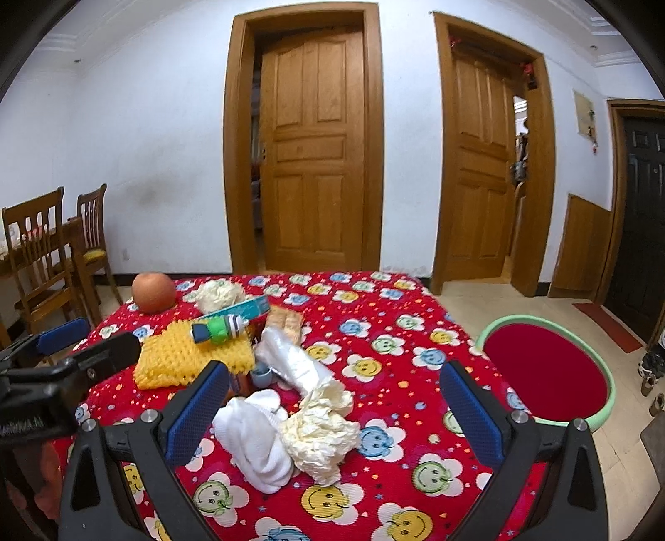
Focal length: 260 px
Which one is more in the foreground, pixel 212,151 or pixel 282,460?
Answer: pixel 282,460
Who's closer to the camera, pixel 424,109 or pixel 477,217?
Answer: pixel 424,109
How far does pixel 282,460 sit from pixel 424,109? [m] Leave out the unit.
Answer: 1.660
the depth at pixel 390,442? [m] Leave out the unit.
Answer: 0.162
From the camera, how far is pixel 276,112? [m] Leave out the unit.
Answer: 1.511
How far into the scene is pixel 193,298, counting from the camera? [m] Leave out the unit.
Answer: 0.379
